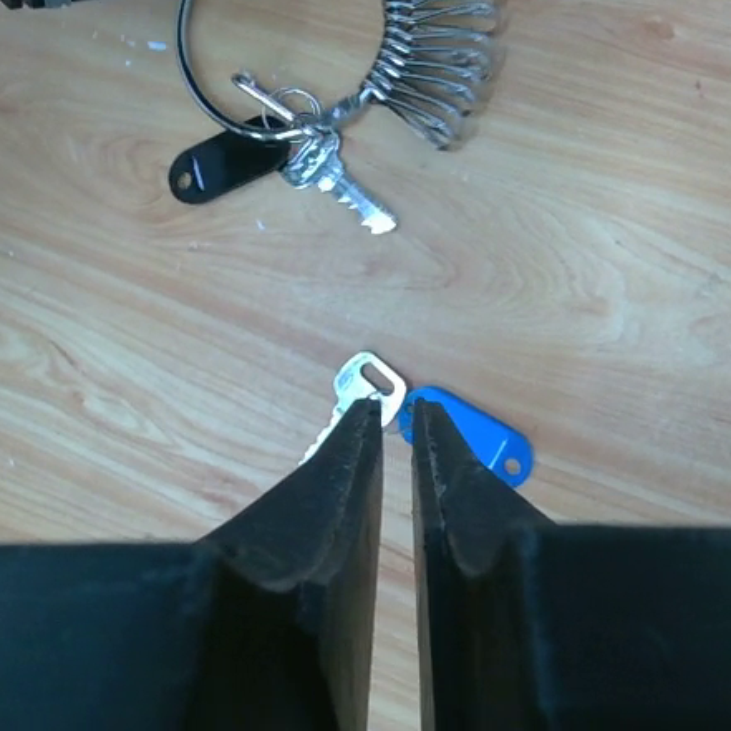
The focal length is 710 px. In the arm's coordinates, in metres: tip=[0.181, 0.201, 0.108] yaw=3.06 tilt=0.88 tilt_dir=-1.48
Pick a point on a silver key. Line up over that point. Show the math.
Silver key: at (348, 375)
Going straight down, the gripper lands at: (444, 377)
Error right in the picture ≈ -0.034 m
Error up in the picture ≈ 0.000 m
Picture right, in the arm's axes = (cos(yaw), sin(yaw)) = (cos(3.06), sin(3.06)) = (-0.997, 0.082)
Picture up, in the arm's axes = (-sin(yaw), cos(yaw)) = (-0.082, -0.997)
Move = error right × picture right + error up × picture up = -0.034 × (-0.997, 0.082) + 0.000 × (-0.082, -0.997) = (0.034, -0.003) m
Goal = tip + move = (0.181, 0.201) + (0.034, -0.003) = (0.215, 0.198) m
Length of the move = √(0.034² + (-0.003)²) = 0.034 m
Lined up before the move (within 0.02 m)? 0.034 ≥ 0.02, so no
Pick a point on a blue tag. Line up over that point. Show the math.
Blue tag: at (499, 445)
Going straight down, the gripper lands at: (444, 377)
Error right in the picture ≈ 0.019 m
Error up in the picture ≈ -0.023 m
Picture right, in the arm's axes = (cos(yaw), sin(yaw)) = (cos(3.06), sin(3.06)) = (-0.997, 0.082)
Picture up, in the arm's axes = (-sin(yaw), cos(yaw)) = (-0.082, -0.997)
Move = error right × picture right + error up × picture up = 0.019 × (-0.997, 0.082) + (-0.023) × (-0.082, -0.997) = (-0.017, 0.024) m
Goal = tip + move = (0.181, 0.201) + (-0.017, 0.024) = (0.164, 0.225) m
Length of the move = √((-0.017)² + 0.024²) = 0.029 m
Lined up before the move (within 0.02 m)? 0.029 ≥ 0.02, so no
